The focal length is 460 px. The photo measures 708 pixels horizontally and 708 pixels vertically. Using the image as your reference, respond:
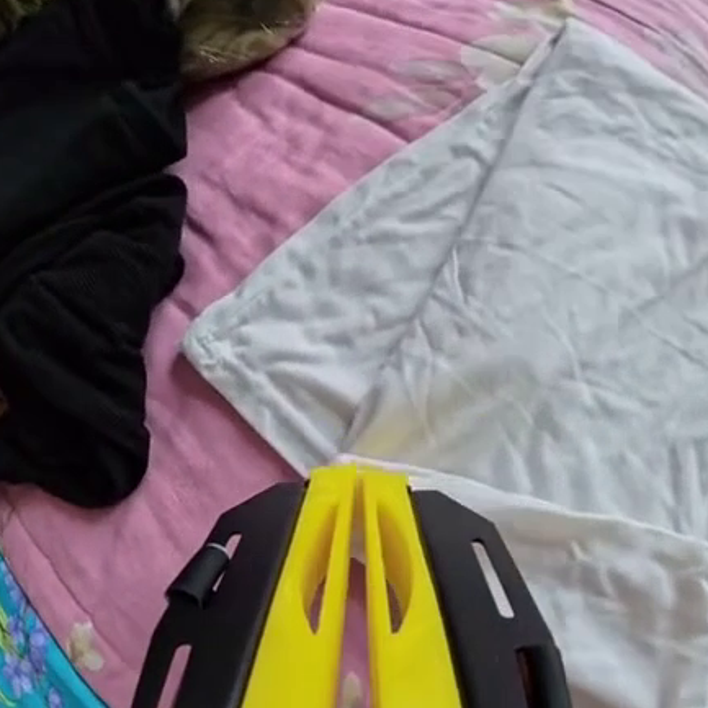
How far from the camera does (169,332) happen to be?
0.307 m

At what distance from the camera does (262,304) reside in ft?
0.942

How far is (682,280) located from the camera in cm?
25.2

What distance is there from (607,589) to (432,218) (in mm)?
243

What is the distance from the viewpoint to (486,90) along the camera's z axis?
0.318 m

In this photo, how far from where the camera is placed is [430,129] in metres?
0.316

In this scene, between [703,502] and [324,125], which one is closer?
[703,502]

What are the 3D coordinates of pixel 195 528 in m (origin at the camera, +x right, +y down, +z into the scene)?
(-0.100, 0.105, 0.262)

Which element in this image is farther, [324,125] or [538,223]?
[324,125]

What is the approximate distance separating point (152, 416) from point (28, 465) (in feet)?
0.359

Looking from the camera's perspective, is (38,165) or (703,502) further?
(38,165)

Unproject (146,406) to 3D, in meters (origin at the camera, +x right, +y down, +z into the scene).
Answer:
(-0.141, 0.031, 0.294)

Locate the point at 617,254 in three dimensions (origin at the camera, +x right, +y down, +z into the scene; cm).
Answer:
(16.3, -7.0, 26.4)

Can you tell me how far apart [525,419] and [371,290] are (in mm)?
117

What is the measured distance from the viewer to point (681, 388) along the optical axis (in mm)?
233

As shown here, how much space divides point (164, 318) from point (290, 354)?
0.106 metres

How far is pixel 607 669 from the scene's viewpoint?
0.191 meters

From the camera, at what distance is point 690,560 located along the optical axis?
7.97 inches

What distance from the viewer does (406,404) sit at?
248 mm

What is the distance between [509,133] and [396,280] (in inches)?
5.56

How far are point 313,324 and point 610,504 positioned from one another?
0.202 m
